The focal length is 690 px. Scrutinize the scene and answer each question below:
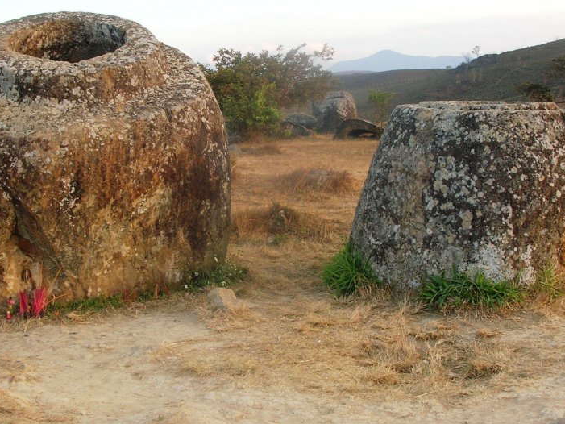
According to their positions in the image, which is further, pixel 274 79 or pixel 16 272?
pixel 274 79

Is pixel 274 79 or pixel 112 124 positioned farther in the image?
pixel 274 79

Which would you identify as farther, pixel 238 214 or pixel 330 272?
pixel 238 214

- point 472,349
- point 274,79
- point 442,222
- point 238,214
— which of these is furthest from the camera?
point 274,79

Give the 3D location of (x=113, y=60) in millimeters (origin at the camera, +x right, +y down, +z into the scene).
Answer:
(-1451, -1302, 5783)

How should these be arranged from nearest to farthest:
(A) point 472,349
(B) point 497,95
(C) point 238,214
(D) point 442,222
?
(A) point 472,349
(D) point 442,222
(C) point 238,214
(B) point 497,95

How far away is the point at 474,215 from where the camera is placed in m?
5.43

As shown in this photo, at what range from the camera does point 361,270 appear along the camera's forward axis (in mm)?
6003

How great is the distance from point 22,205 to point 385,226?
9.57ft

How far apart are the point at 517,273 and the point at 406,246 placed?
883mm

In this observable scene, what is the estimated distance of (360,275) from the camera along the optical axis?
19.4 feet

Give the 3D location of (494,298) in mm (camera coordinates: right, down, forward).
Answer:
(1633, 665, 5374)

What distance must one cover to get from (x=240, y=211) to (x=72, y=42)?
3254 mm

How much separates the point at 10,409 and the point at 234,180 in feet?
31.5

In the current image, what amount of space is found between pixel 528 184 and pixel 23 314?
408cm

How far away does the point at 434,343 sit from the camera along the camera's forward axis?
4.82m

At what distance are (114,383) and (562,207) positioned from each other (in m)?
3.73

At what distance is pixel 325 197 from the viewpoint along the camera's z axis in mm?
10987

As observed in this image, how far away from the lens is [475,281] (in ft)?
17.8

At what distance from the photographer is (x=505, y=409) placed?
378 cm

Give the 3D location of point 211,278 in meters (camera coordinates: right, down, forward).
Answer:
(-0.65, 0.61, 6.29)

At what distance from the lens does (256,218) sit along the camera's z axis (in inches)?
344

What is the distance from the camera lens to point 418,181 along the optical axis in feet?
18.4
